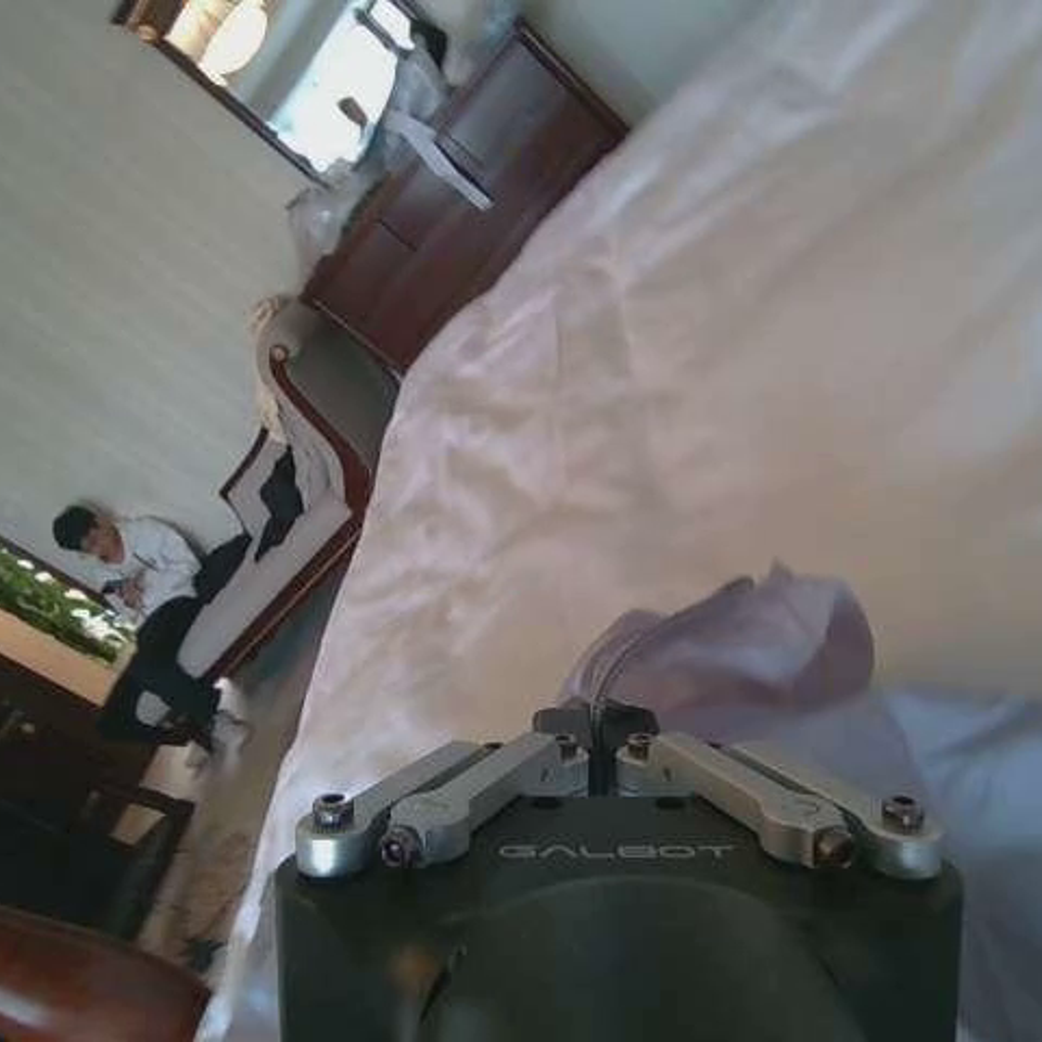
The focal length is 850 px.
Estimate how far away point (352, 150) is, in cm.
313.4
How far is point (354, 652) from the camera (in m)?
0.84
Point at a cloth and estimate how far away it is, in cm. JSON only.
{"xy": [157, 563], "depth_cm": 398.4}
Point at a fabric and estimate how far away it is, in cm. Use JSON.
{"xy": [891, 315], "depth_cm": 46.8}
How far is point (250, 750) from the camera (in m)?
3.36
